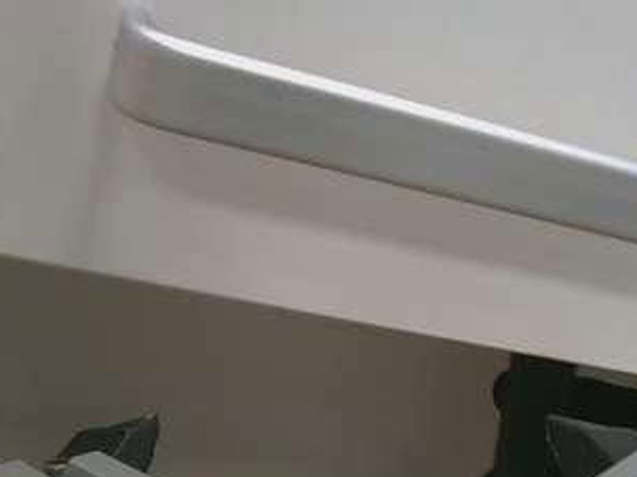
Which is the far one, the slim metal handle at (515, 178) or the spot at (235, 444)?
spot at (235, 444)
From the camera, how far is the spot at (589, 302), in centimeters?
23.2
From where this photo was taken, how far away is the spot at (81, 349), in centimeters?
65.2
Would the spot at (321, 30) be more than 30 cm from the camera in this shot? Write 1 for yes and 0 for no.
0
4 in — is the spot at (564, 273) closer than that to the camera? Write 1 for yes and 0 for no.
0
